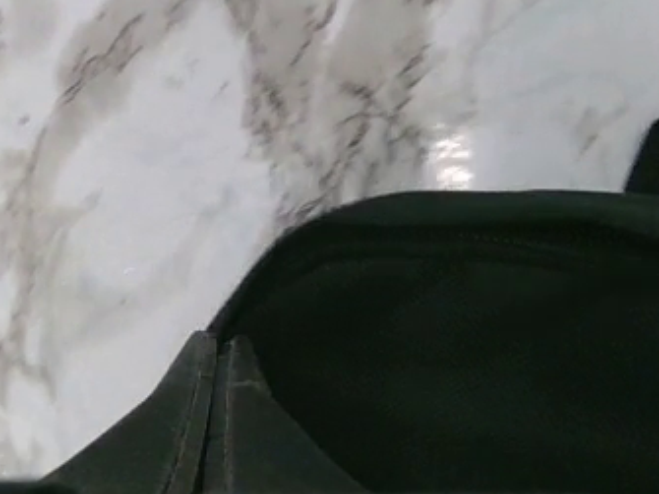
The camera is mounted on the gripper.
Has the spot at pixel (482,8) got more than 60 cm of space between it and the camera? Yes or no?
no
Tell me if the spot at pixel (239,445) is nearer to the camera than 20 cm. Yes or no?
yes
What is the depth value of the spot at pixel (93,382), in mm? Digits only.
259
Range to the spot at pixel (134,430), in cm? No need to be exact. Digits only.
9
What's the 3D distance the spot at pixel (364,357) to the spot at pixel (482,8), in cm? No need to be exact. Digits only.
11
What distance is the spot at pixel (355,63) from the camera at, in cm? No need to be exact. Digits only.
25
